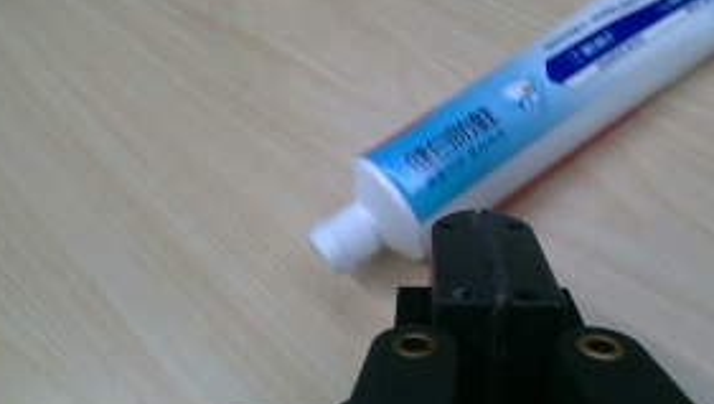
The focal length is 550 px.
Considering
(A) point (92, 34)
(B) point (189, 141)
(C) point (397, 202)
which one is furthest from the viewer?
(A) point (92, 34)

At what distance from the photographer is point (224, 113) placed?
24.1cm

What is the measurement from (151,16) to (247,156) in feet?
0.381

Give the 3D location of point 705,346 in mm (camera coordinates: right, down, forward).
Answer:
(100, 42, 148)

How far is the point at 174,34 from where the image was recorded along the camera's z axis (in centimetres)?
27.9

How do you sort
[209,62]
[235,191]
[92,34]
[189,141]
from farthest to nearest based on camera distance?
1. [92,34]
2. [209,62]
3. [189,141]
4. [235,191]

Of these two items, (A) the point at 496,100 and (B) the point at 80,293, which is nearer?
(A) the point at 496,100

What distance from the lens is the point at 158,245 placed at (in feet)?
0.690

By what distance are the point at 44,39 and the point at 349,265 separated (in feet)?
0.742

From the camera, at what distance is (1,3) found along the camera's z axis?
1.075 feet

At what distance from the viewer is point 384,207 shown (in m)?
0.162

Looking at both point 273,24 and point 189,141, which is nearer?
point 189,141

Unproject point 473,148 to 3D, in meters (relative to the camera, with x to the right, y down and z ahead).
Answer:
(0.035, -0.016, 0.163)

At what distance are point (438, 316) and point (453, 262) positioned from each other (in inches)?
0.49

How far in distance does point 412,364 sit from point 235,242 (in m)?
0.146

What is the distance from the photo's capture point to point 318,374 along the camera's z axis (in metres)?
0.170

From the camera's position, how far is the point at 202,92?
9.90 inches

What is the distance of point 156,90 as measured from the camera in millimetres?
258

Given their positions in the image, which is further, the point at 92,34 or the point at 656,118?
the point at 92,34

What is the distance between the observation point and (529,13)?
0.236 meters

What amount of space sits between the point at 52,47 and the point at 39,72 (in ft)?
0.058

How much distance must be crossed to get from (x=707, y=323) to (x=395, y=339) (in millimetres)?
127

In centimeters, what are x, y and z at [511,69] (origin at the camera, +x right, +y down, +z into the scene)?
(5.1, -4.3, 17.7)
